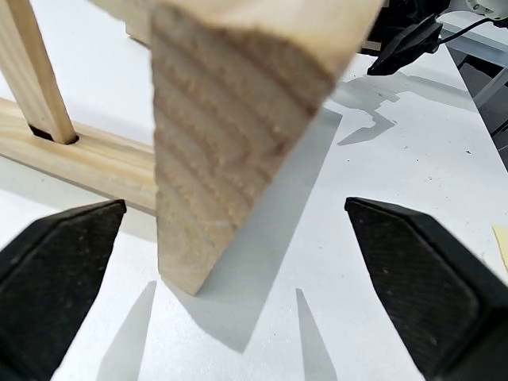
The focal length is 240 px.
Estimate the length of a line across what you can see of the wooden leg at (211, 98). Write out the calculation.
True size ≈ 3.8 cm
Edge pixels: (152, 59), (289, 150)
Size in the image = √((289 - 152)² + (150 - 59)²) = 164 px
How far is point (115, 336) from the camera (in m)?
0.12
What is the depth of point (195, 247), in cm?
10.1
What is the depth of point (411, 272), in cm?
6.3
